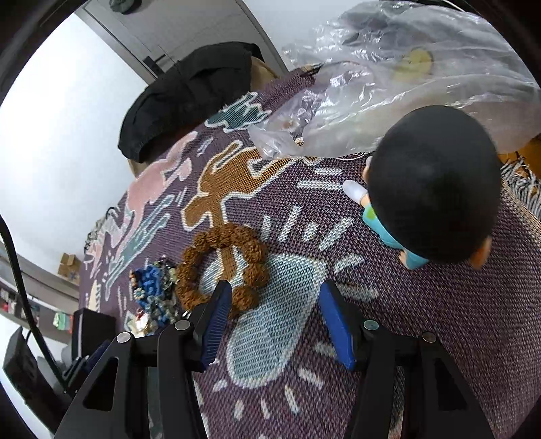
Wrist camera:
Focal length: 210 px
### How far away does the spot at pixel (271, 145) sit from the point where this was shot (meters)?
0.172 m

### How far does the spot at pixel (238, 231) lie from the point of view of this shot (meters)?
0.171 m

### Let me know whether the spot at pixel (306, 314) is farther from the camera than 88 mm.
yes

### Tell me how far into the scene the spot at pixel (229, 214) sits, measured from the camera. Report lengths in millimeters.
204 mm

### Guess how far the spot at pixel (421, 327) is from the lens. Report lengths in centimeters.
8.9 cm

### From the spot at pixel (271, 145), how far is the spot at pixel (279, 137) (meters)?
0.016 m

